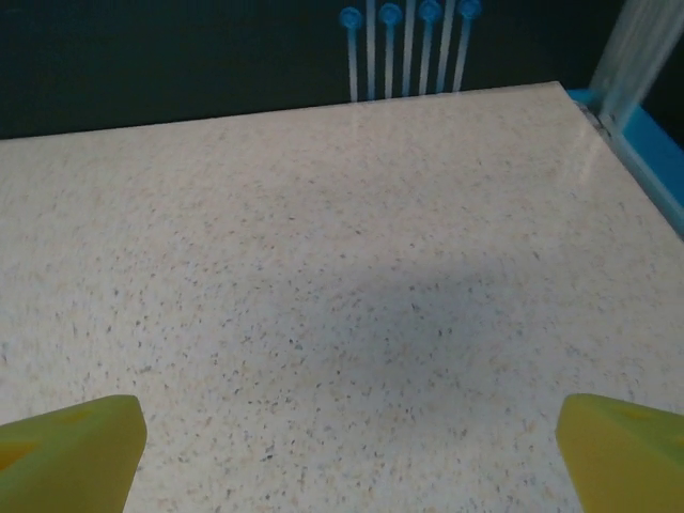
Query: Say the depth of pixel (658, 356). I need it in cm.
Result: 26cm
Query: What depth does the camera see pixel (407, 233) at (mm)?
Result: 333mm
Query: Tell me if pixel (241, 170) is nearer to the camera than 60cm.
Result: yes
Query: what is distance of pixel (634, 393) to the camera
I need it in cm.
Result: 25cm
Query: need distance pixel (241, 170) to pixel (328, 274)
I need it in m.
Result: 0.15m
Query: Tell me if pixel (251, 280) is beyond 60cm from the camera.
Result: no
